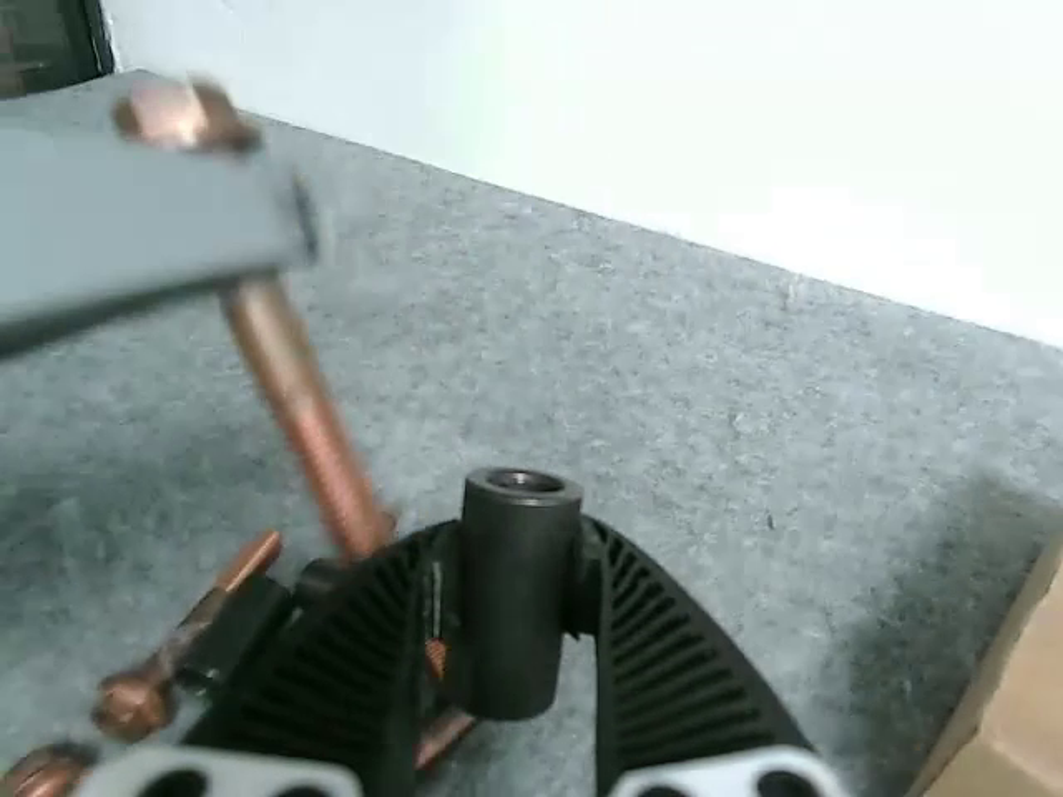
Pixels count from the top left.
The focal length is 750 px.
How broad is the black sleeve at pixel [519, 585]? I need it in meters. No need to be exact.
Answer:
I'd put it at 0.02 meters.
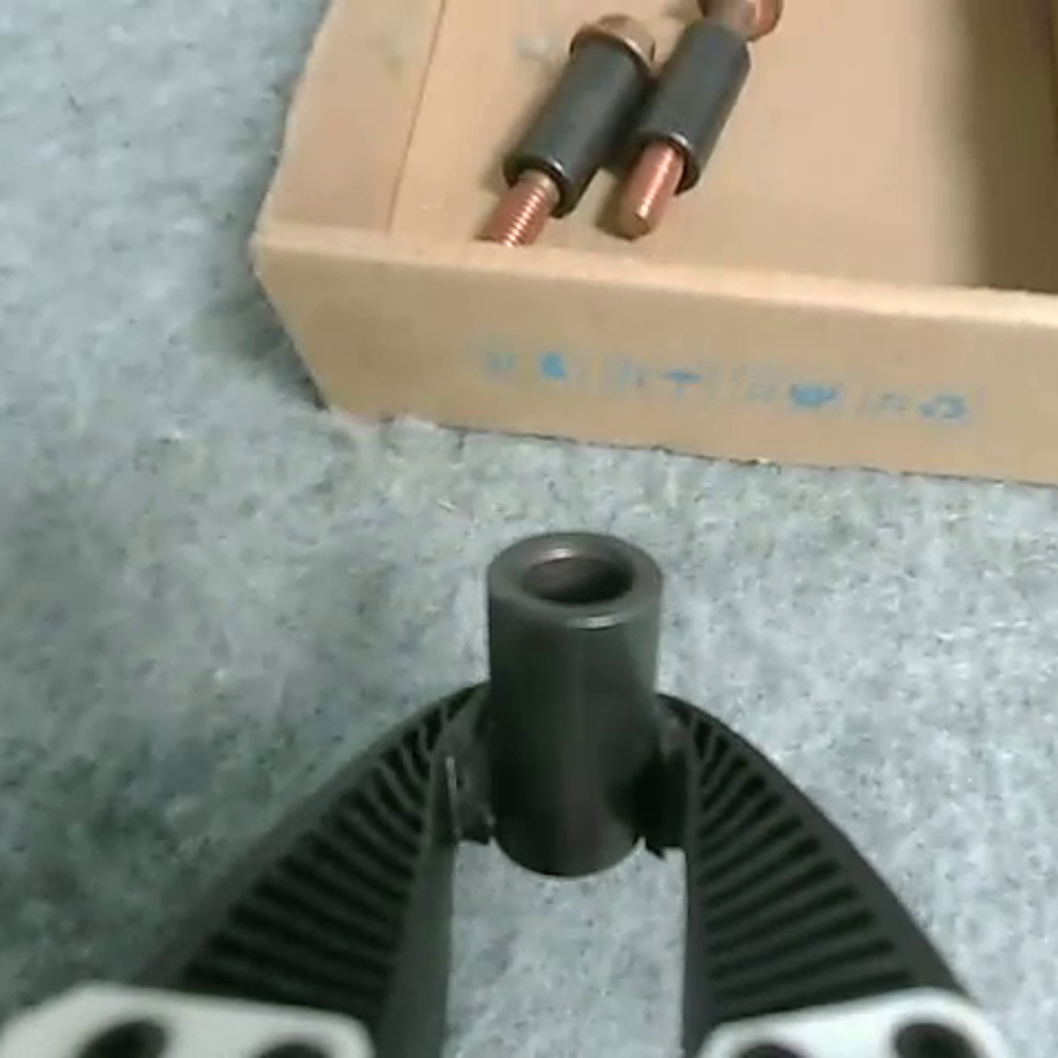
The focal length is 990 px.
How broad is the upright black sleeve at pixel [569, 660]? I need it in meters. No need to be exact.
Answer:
I'd put it at 0.02 meters.
